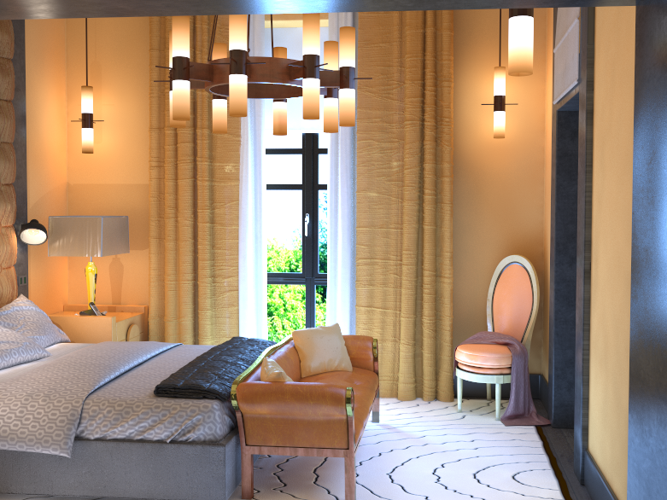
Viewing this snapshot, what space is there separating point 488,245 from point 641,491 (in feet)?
12.7

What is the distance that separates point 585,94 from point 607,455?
1.86 meters

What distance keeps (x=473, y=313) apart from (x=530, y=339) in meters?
0.56

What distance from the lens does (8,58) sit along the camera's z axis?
17.7 feet

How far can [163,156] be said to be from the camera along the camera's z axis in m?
6.12

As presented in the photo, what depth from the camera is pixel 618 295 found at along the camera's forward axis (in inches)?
133

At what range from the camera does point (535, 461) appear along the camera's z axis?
4.44m

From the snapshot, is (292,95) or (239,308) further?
(239,308)

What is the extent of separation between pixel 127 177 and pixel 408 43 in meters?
2.54

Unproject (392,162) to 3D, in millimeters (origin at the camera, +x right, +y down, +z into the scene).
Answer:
(459, -681, 5861)

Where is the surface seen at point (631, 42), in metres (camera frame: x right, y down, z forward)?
(1.27, -0.88, 3.16)

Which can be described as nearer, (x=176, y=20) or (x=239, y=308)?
(x=176, y=20)

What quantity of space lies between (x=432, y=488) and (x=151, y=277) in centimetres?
307

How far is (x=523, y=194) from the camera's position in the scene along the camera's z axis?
5864mm

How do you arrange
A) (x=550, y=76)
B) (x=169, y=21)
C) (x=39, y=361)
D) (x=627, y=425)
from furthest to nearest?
(x=169, y=21) > (x=550, y=76) > (x=39, y=361) > (x=627, y=425)

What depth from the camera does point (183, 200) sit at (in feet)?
19.8

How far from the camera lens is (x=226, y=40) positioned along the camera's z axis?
235 inches

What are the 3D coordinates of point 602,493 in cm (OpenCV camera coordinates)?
(129, 117, 360)

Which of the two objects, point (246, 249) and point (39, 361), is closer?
point (39, 361)

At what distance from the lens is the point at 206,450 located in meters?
3.75

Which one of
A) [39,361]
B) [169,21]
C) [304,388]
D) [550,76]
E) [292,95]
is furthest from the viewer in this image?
[169,21]

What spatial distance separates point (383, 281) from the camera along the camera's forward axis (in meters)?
5.92

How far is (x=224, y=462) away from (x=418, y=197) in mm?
2775
